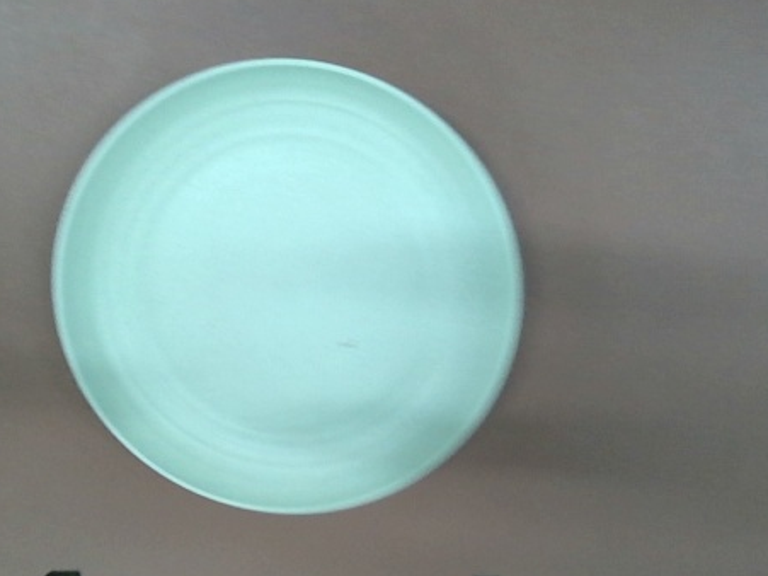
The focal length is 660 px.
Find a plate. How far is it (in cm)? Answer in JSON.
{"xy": [290, 270], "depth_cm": 33.6}
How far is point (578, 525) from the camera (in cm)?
36.9
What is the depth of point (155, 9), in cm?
30.5
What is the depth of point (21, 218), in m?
0.34
